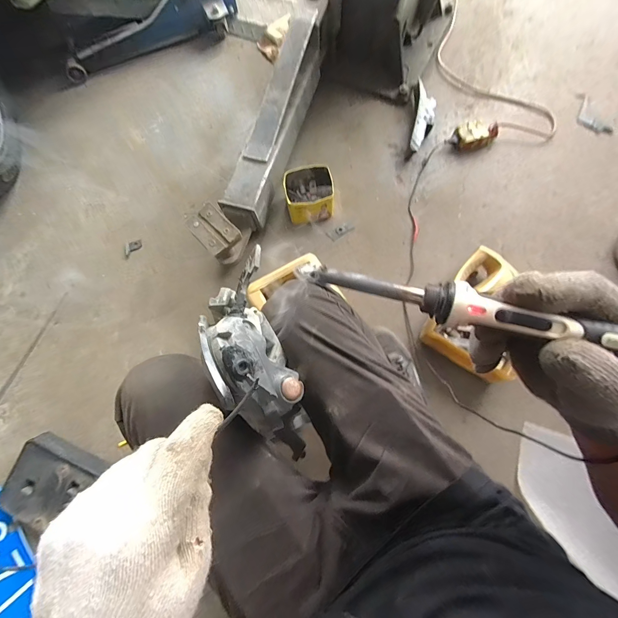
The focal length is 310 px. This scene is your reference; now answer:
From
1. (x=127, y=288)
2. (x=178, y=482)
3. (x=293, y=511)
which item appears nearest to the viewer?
(x=178, y=482)

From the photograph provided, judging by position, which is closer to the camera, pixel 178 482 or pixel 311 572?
pixel 178 482

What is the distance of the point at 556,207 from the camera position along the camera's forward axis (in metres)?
0.914

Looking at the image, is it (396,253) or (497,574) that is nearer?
(497,574)

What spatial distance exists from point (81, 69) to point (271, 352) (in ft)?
4.597

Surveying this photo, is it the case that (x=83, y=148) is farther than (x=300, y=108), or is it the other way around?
(x=83, y=148)

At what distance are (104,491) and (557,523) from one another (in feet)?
2.951

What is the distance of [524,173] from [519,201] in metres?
0.092

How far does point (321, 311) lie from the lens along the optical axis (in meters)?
0.403

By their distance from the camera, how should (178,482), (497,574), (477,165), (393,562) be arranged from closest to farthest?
(178,482), (497,574), (393,562), (477,165)

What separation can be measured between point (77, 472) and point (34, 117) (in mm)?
1214

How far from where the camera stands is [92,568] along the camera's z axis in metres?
0.141

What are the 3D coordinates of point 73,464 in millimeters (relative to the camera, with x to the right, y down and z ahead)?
(-529, 349, 683)

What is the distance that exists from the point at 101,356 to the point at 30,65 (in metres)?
1.109

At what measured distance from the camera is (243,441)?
13.85 inches

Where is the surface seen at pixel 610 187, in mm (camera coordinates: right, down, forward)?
(891, -362, 928)

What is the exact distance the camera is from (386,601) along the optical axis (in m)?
0.276

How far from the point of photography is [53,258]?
0.897 meters

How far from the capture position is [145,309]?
847 mm

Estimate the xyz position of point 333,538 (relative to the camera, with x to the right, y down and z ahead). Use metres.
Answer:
(0.026, 0.246, 0.337)

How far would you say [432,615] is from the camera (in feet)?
0.848

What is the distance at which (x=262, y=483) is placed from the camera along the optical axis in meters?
0.334

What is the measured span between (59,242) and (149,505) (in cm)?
105.3
